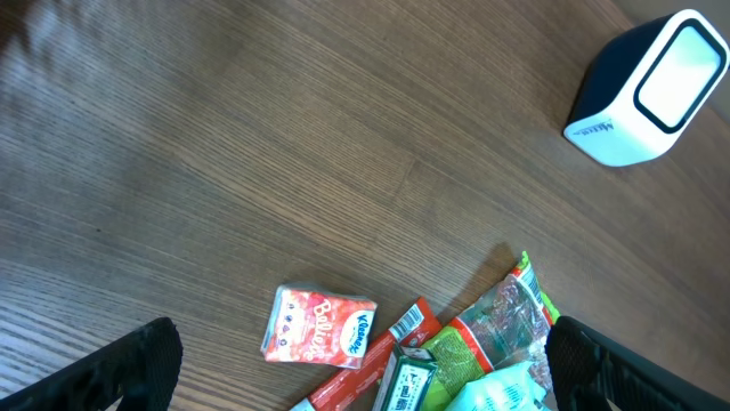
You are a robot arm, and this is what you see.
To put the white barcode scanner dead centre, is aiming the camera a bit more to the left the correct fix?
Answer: No
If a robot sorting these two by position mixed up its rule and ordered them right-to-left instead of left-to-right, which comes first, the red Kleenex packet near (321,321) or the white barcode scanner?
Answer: The white barcode scanner
